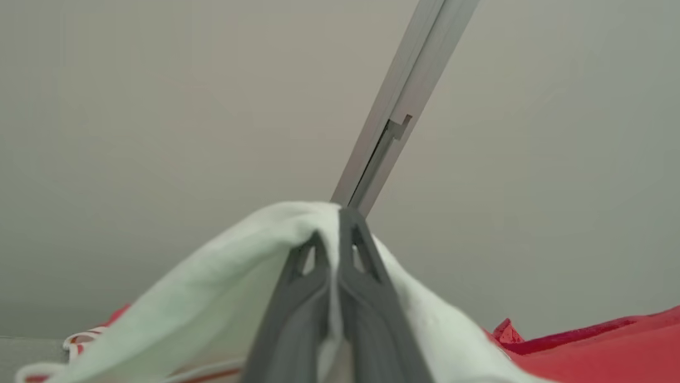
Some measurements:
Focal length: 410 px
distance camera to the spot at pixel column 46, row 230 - 43.6 centimeters
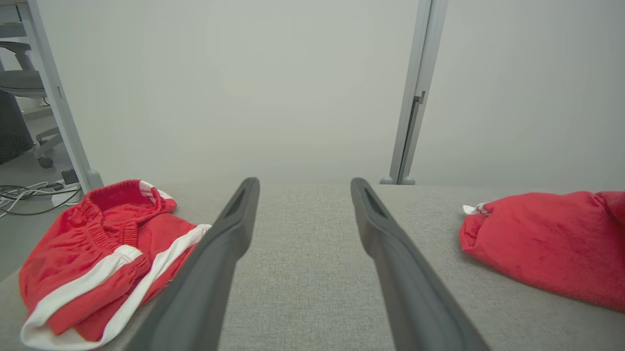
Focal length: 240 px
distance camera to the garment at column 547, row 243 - 23.5 centimeters
